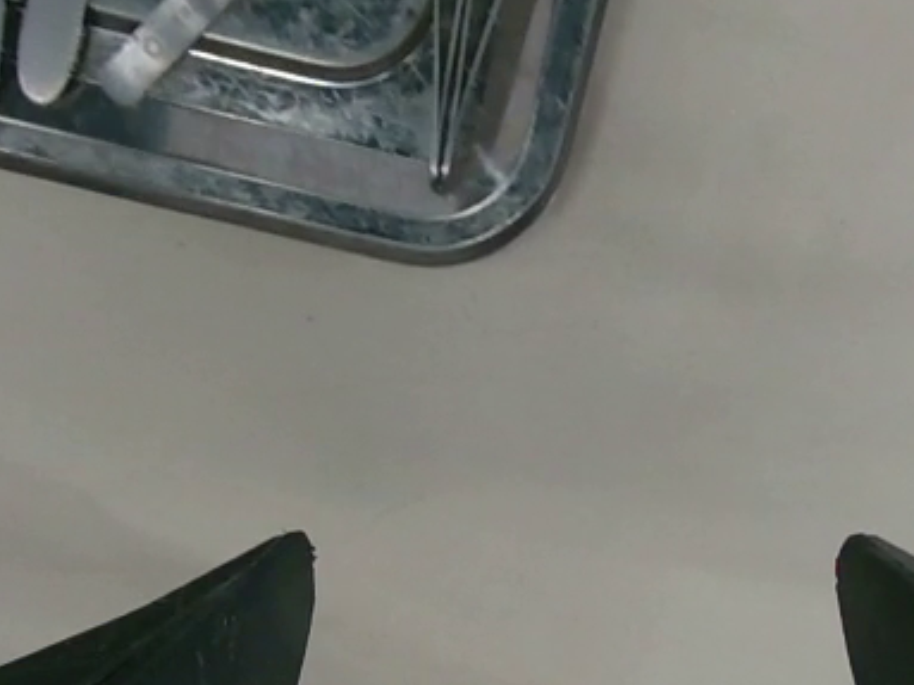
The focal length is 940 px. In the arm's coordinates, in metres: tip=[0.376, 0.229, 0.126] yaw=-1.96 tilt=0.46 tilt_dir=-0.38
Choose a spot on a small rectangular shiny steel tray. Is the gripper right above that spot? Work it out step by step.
Small rectangular shiny steel tray: at (294, 127)
Where the gripper would land: (581, 339)
Offset right in the picture ≈ -0.069 m
Offset up in the picture ≈ 0.055 m
Picture right, in the arm's axes = (cos(yaw), sin(yaw)) = (cos(-1.96), sin(-1.96)) = (-0.379, -0.925)
Picture up, in the arm's axes = (-sin(yaw), cos(yaw)) = (0.925, -0.379)
Move = offset right × picture right + offset up × picture up = -0.069 × (-0.379, -0.925) + 0.055 × (0.925, -0.379) = (0.077, 0.043) m
Goal = tip + move = (0.376, 0.229) + (0.077, 0.043) = (0.453, 0.272) m
Distance to move = √(0.077² + 0.043²) = 0.088 m
Lined up (within 0.02 m)? 0.088 ≥ 0.02, so no
